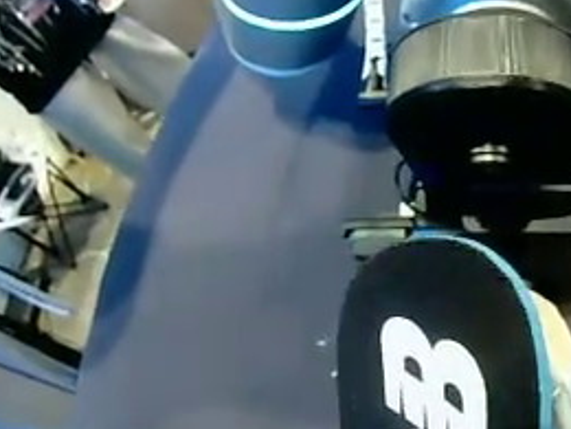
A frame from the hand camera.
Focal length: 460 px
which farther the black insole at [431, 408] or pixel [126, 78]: pixel [126, 78]
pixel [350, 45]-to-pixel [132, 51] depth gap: 36.8 inches
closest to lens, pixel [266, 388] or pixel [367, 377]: pixel [367, 377]
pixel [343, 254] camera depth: 11.1 inches
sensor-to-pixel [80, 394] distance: 14.4 inches
